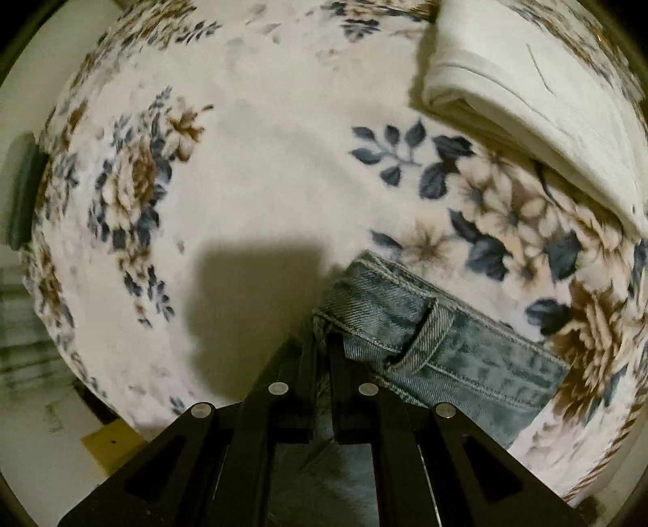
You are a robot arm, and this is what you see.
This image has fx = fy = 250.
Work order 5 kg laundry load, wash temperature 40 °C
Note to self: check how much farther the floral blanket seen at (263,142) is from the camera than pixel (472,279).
0.023 meters.
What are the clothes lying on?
They are lying on a cream, floral-patterned fabric surface.
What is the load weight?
5 kg
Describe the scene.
A black two-fingered gripper reaches down to a piece of blue denim clothing. The denim lies on a cream fabric printed with brown flowers and dark leaves. A folded white cloth sits at the upper right, and a yellow object is visible at the lower left.
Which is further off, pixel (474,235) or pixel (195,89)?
Pixel (195,89).
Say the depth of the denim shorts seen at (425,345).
0.136 meters.
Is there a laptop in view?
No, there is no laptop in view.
